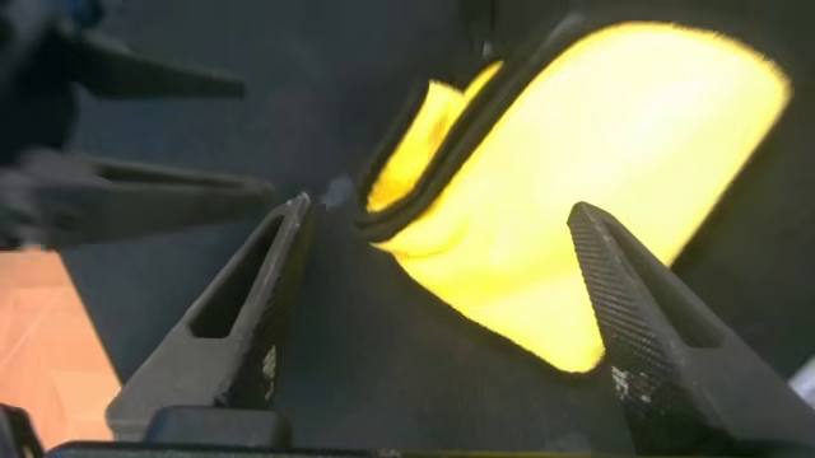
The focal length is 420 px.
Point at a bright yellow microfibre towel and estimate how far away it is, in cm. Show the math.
Location: (629, 132)
Endpoints: (475, 321), (690, 29)
Size in pixels = √((690 - 475)² + (321 - 29)²) = 363 px
Actual size ≈ 15.7 cm
Distance from the camera = focal length × actual size / size in pixels = 420 × 15.7 / 363 = 18.2 cm
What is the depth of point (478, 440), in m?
0.217
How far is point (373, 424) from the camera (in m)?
0.238
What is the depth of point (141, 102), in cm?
36.8
